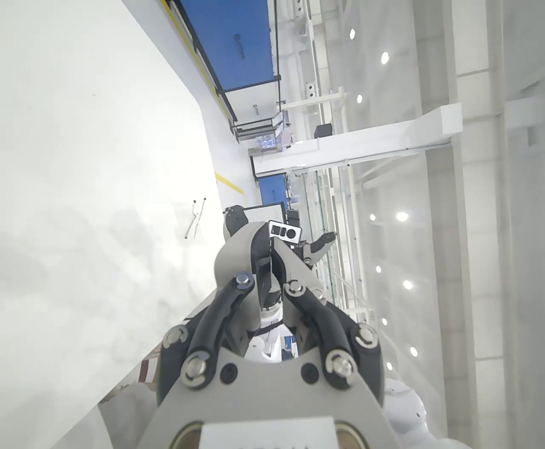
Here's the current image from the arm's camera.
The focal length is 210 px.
Operator: The surface at 465,330: less than 5 meters from camera? (Y/N)
Robot: Y
Operator: Of the surface at 284,26 and the surface at 56,109, which one is farther from the camera?
Robot: surface at 284,26
Operator: Estimate the distance between the camera and the surface at 367,301. I need it in m. Digits only.
Robot: 4.43
Operator: Can you tell me which is farther away, the surface at 105,303 or the surface at 397,292?
Robot: surface at 397,292
Operator: Please verify whether the lens is less than 3 meters from the surface at 366,229. (Y/N)
Robot: N
Operator: What's the as-the-crow-flies distance from the surface at 367,301 to the surface at 465,330? I need it in m. Digits only.
Robot: 2.29
Operator: So how far is the surface at 284,26 from the surface at 105,303? I need it in m. Digits only.
Robot: 5.26
Operator: How far would I have to move to get from the surface at 366,229 to the surface at 397,292 in a straight line? I need it in m. Digits only.
Robot: 1.33
